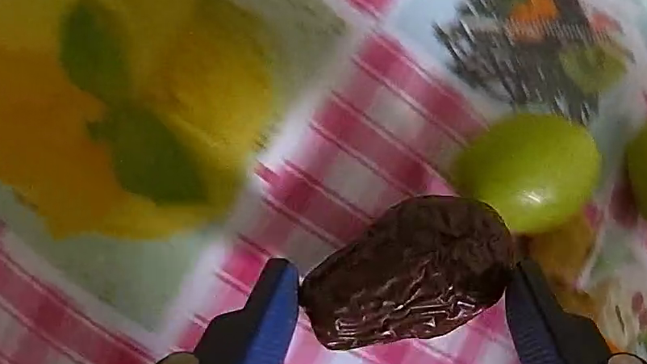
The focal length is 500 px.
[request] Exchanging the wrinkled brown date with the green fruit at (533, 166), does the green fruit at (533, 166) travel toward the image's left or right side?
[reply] left
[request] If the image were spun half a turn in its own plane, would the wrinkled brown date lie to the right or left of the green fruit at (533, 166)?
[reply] right
